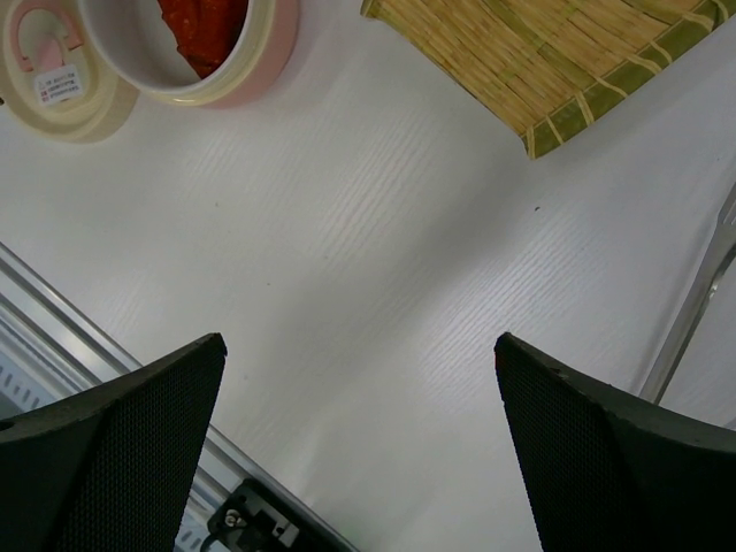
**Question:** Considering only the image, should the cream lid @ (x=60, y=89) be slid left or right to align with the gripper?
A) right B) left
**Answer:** A) right

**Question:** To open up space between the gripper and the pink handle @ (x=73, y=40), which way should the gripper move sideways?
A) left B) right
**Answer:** B) right

